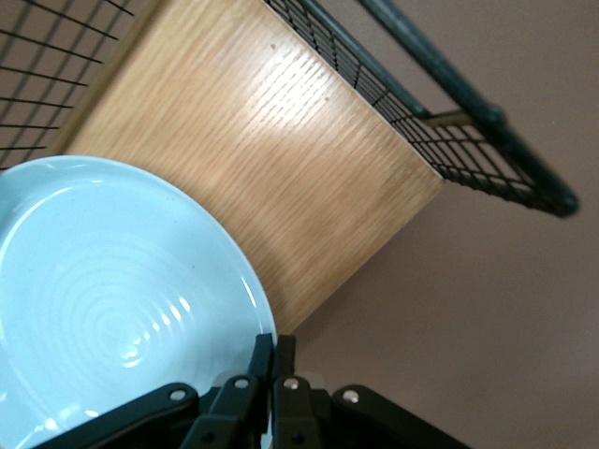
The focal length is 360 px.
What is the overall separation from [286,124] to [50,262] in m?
0.138

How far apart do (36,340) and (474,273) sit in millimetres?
335

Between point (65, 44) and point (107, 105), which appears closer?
point (107, 105)

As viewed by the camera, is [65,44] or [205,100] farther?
[65,44]

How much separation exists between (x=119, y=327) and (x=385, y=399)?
0.469 ft

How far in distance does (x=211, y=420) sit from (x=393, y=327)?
288 mm

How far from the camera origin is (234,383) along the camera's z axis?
11.8 centimetres

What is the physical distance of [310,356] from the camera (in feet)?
1.227

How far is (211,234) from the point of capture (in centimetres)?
16.8

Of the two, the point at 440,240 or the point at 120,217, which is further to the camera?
the point at 440,240

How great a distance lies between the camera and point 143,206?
16.9 cm

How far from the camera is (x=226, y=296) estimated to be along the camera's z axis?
17.3cm

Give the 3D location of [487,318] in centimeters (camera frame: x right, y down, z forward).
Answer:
(17.7, 8.9, 34.4)

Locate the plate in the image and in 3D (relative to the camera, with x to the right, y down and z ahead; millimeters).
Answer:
(111, 298), at (-97, 37, 183)

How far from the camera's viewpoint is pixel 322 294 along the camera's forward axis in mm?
180

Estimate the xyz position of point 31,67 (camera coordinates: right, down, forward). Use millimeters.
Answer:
(-246, -144, 327)

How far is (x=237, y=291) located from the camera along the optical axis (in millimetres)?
171

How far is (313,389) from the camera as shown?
0.122 m
